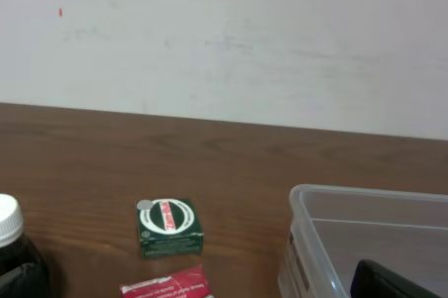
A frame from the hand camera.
- the small green box span across (inches): 2.5
- the bottle distance from lens (inches): 7.9
- camera range to the small green box (inches): 12.6
